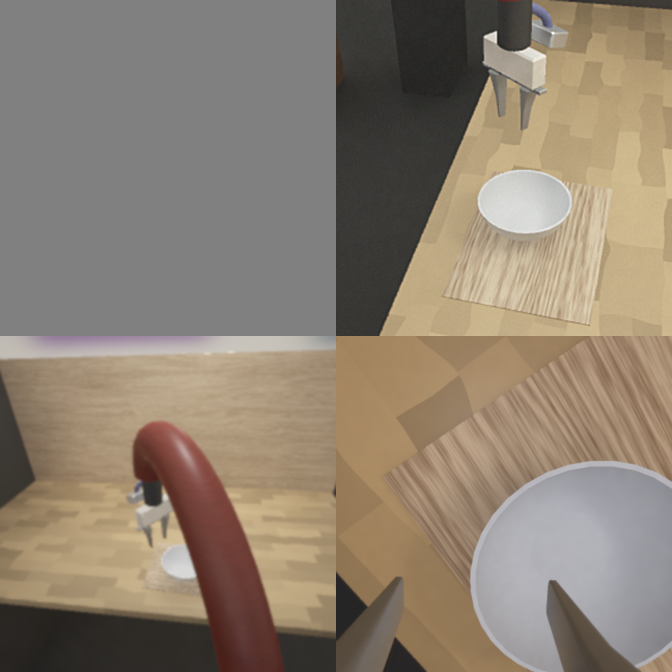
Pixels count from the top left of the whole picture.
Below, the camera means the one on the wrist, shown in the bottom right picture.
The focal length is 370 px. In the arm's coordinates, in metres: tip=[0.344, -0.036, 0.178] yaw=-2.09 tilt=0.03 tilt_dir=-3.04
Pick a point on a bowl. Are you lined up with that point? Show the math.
Bowl: pixel (598, 557)
Going straight down, the gripper lands at: (473, 493)
Gap right in the image ≈ 0.090 m
Gap up in the image ≈ -0.045 m
Image right, in the arm's axes = (cos(yaw), sin(yaw)) = (cos(-2.09), sin(-2.09)) = (-0.496, -0.868)
Image up, in the arm's axes = (-sin(yaw), cos(yaw)) = (0.868, -0.496)
Move = gap right · image right + gap up · image up = 0.090 · (-0.496, -0.868) + (-0.045) · (0.868, -0.496) = (-0.084, -0.056) m
New position = tip + move = (0.344, -0.036) + (-0.084, -0.056) = (0.260, -0.092) m
Length of the move = √((-0.084)² + (-0.056)²) = 0.101 m
Lined up (within 0.02 m)? 0.101 ≥ 0.02, so no
